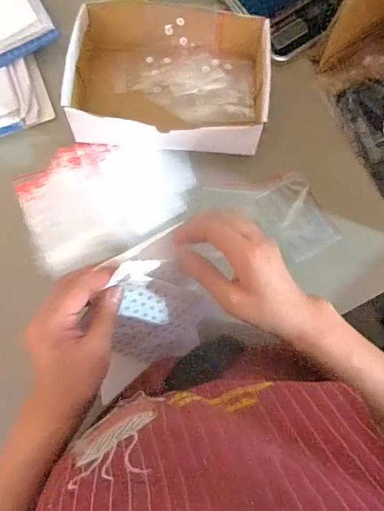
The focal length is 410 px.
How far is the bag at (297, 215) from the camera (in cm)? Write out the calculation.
Opposite edges: (271, 185), (315, 254)
Physical size ≈ 10.6 cm
Size in pixels = √((315 − 271)² + (254 − 185)²) = 82 px
Distance = focal length × physical size ÷ size in pixels = 410 × 10.6 ÷ 82 = 53.0 cm
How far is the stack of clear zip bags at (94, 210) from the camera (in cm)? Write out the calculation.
Opposite edges: (26, 225), (190, 164)
Physical size ≈ 21.9 cm
Size in pixels = √((190 − 26)² + (225 − 164)²) = 175 px
Distance = focal length × physical size ÷ size in pixels = 410 × 21.9 ÷ 175 = 51.3 cm
